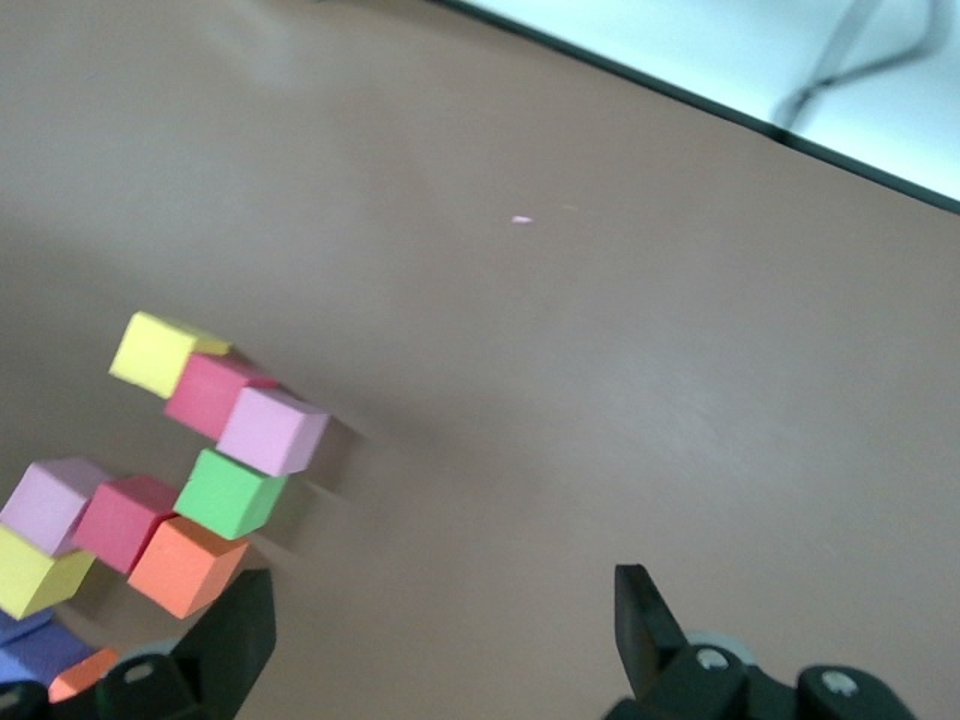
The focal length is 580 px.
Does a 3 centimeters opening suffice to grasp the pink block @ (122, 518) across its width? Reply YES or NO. NO
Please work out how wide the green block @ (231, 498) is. 7.7 centimeters
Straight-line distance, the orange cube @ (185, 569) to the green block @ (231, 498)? 7.4 centimeters
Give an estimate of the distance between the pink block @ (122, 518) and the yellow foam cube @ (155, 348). 15.0 centimeters
